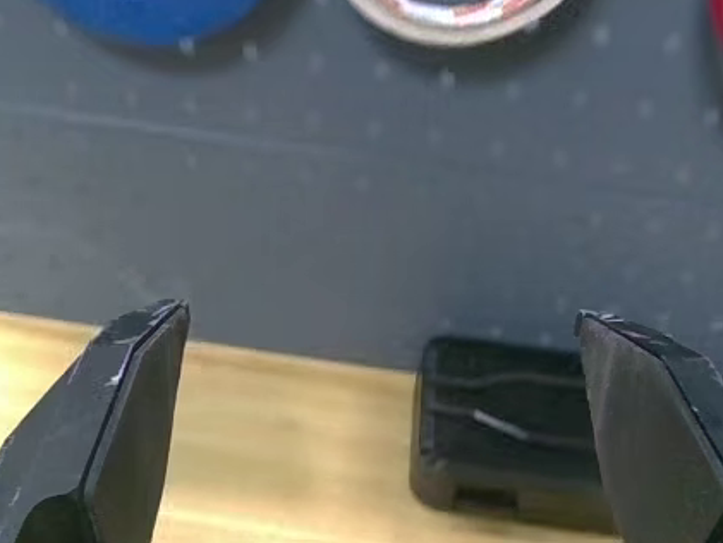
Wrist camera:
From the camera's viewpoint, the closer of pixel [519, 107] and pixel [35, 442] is pixel [35, 442].
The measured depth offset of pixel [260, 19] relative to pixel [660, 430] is 6 inches.
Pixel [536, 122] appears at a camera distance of 10 inches.
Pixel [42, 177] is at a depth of 12 inches.
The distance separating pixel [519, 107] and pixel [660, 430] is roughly 7 inches.
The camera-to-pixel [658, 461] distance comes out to 4 inches.
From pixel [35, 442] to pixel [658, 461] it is 3 inches.
